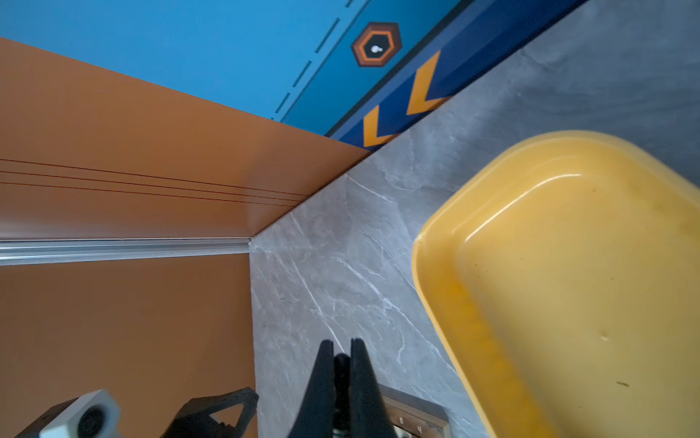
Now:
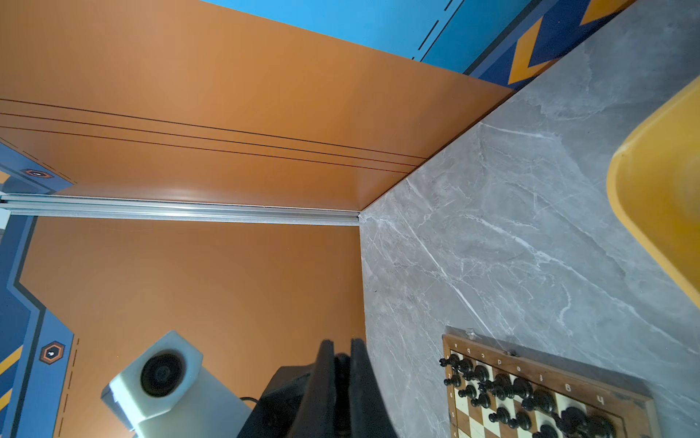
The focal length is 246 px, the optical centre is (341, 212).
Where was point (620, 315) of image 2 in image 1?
[431, 355]
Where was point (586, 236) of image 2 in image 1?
[412, 289]
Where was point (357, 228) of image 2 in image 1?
[247, 255]
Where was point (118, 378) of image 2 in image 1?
moved
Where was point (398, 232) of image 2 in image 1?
[283, 266]
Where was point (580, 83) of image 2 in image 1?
[408, 161]
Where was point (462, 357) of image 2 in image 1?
hidden
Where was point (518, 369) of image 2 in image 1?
hidden
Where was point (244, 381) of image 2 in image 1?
out of view
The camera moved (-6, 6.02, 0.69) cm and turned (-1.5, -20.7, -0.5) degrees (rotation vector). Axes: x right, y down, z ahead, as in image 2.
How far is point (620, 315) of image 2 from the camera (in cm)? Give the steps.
Match in image 1: (431, 355)
Lens distortion: small, but non-square pixels can throw off triangulation
Estimated depth ≈ 22.4 cm
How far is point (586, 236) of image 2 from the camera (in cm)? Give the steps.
Match in image 1: (412, 289)
Lens distortion: small
With the camera's turn undone = (412, 289) rotated by (1.5, 20.7, 0.5) degrees = (523, 298)
Disparity in x = 523 − 586 = -63 px
Pixels from centre = 523 − 341 = 182 px
Depth = (focal length × move right − pixels from centre × move ahead) ÷ disparity = (246 × (-6) − 182 × 0.69) ÷ (-63) = (-1476 − 125.58) ÷ (-63) = -1601.58 ÷ (-63) = 25.4 cm
